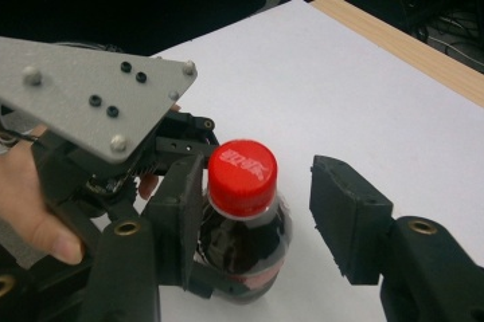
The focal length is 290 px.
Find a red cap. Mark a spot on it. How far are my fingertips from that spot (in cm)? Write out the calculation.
Where the fingertips would meet: at (255, 177), depth ~ 11.2 cm
Red cap: at (241, 176), depth ~ 12.3 cm
Ahead = object depth - fingertip depth = 12.3 - 11.2 = 1.1 cm
Right of the fingertips ~ -0.5 cm
Down from the fingertips ~ 0.0 cm
Total distance = sqrt(ahead**2 + right**2 + down**2) = sqrt(1.1**2 + (-0.5)**2 + 0.0**2) = 1.2 cm
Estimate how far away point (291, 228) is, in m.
0.170
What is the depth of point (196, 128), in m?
0.194
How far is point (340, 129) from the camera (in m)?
0.376
